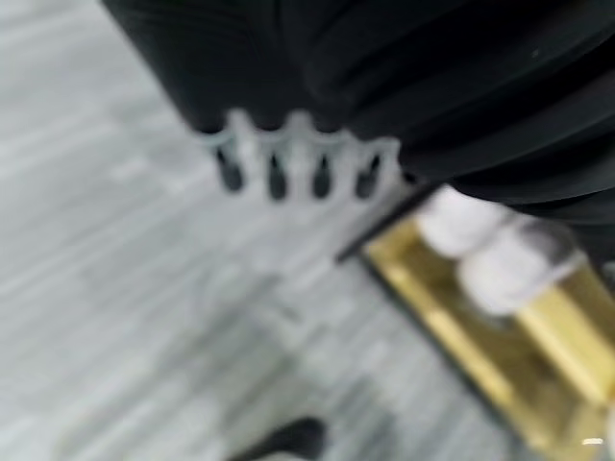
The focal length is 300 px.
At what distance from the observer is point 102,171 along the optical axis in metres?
0.582

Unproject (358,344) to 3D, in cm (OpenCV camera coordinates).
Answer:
(9.2, 19.8, 61.8)

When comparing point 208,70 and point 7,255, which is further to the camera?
point 7,255

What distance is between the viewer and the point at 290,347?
578mm

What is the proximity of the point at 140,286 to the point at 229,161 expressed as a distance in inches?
19.75

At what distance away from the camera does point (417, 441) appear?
565 millimetres

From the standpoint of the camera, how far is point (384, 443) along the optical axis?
0.549 m

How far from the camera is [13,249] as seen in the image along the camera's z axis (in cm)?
49.7

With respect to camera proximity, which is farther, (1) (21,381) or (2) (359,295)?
(2) (359,295)

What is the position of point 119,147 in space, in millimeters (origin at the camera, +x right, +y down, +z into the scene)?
(-392, -203, 607)

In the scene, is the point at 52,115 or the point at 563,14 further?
the point at 52,115

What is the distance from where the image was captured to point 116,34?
685 mm

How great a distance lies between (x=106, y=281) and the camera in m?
0.523

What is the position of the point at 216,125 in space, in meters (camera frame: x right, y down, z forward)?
(-0.034, -0.042, 0.104)

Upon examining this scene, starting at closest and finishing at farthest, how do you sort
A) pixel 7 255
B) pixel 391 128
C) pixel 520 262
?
1. pixel 391 128
2. pixel 520 262
3. pixel 7 255

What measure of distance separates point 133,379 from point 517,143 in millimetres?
589

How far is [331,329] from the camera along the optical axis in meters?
0.612

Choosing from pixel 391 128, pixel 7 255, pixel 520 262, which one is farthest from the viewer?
pixel 7 255

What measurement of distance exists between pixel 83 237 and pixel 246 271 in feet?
0.950

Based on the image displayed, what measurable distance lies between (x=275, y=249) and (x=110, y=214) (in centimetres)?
31.3

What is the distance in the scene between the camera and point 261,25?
0.069 meters

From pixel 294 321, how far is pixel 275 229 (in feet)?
0.662

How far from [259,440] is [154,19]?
57.5cm
